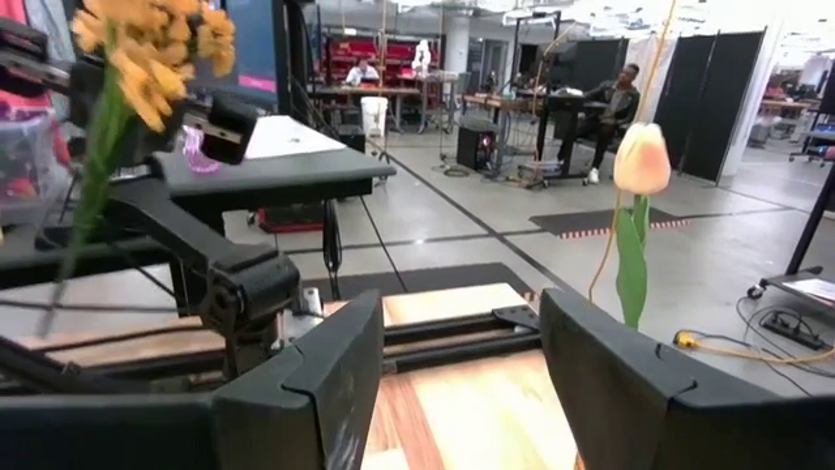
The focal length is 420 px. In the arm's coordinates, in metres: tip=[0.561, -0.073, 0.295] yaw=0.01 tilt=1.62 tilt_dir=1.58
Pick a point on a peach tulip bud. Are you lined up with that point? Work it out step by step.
Peach tulip bud: at (642, 161)
Spot straight below the gripper: below the image
Offset right in the image ≈ 0.125 m
Offset up in the image ≈ 0.162 m
Image right, in the arm's axes = (cos(yaw), sin(yaw)) = (cos(0.01), sin(0.01)) = (1.000, 0.010)
Image up, in the arm's axes = (-sin(yaw), cos(yaw)) = (-0.010, 1.000)
Move = offset right × image right + offset up × image up = 0.125 × (1.000, 0.010) + 0.162 × (-0.010, 1.000) = (0.123, 0.163) m
Target = tip + move = (0.561, -0.073) + (0.123, 0.163) = (0.684, 0.090) m
Distance to move = √(0.123² + 0.163²) = 0.204 m
Lined up (within 0.02 m)? 0.204 ≥ 0.02, so no
